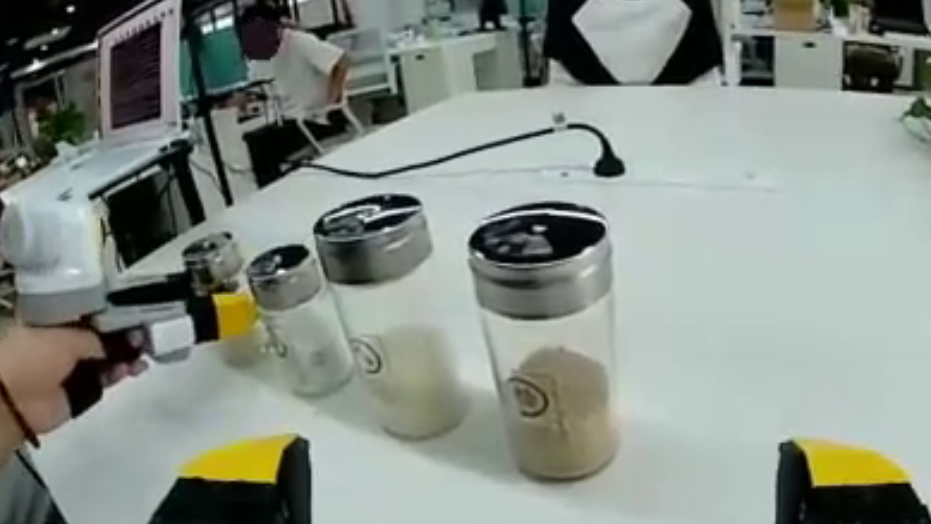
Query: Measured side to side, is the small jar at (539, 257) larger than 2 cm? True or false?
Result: true
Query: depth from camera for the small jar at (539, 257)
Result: Approximately 17.0 cm.
